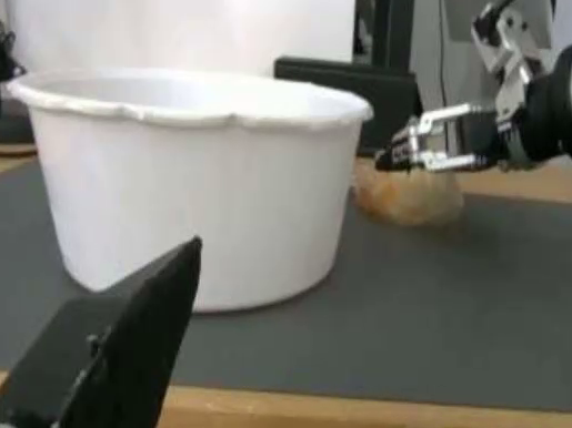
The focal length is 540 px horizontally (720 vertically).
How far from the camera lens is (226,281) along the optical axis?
1.104ft

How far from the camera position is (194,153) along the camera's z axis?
1.007 feet

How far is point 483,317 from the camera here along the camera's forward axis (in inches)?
13.98

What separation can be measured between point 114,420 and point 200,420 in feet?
0.625

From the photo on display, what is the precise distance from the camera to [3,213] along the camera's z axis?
0.490 meters

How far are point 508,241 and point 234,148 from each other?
299 millimetres

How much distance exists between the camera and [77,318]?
0.102 m

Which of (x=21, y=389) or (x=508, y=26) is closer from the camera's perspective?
(x=21, y=389)

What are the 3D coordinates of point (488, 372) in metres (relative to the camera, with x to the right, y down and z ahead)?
(0.118, 0.069, 0.297)

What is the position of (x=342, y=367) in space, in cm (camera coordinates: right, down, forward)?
(3.3, 6.5, 30.1)

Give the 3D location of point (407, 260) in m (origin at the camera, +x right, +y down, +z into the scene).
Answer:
(0.101, 0.028, 0.438)

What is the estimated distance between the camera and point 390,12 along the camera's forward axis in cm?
101.3

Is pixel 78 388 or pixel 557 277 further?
pixel 557 277

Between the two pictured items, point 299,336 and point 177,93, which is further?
point 177,93

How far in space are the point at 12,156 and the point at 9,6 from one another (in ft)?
1.126

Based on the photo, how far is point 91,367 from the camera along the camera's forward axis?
90 millimetres

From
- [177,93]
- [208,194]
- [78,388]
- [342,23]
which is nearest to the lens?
[78,388]

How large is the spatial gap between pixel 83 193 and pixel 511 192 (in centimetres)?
50.0

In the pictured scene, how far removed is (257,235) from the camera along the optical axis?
33.2 centimetres

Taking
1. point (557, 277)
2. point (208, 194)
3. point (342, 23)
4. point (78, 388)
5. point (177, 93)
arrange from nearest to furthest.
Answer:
1. point (78, 388)
2. point (208, 194)
3. point (557, 277)
4. point (177, 93)
5. point (342, 23)

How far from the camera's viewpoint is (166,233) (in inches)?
12.72

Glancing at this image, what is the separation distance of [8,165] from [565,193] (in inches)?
25.94

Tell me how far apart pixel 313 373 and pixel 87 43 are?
2.477 ft
